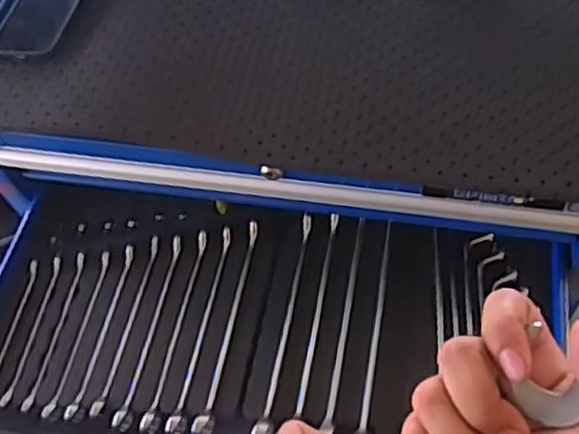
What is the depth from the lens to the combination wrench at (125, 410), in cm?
71.4
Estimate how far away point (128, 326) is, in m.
0.717
